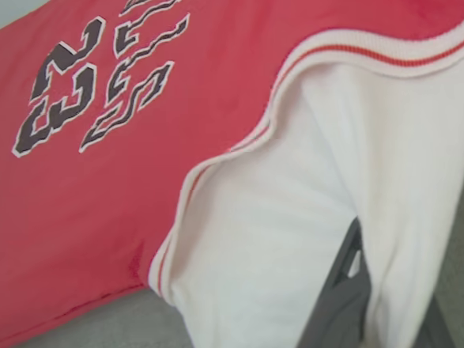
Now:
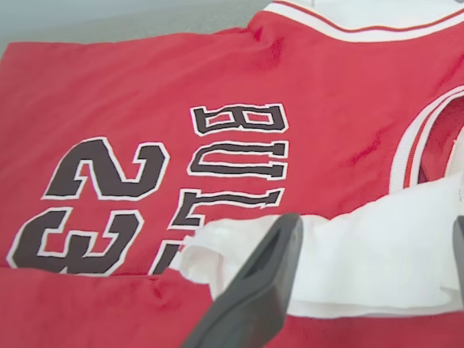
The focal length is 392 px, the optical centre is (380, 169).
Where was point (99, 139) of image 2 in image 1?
[57, 44]
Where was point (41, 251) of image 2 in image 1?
[33, 132]
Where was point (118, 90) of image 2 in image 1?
[66, 13]
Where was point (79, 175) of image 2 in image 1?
[48, 74]
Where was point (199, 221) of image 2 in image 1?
[135, 39]
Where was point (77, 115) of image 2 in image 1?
[41, 45]
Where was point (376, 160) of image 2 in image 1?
out of view
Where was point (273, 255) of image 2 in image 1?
on the gripper
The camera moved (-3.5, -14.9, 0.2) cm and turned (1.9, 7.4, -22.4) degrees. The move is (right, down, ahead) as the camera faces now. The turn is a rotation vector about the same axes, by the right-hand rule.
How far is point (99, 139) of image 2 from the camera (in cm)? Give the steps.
Same point in image 1: (57, 44)
Lens distortion: too large to triangulate
Depth ≈ 24.7 cm
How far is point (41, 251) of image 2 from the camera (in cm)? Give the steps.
Same point in image 1: (33, 132)
Lens distortion: too large to triangulate
Depth ≈ 21.1 cm
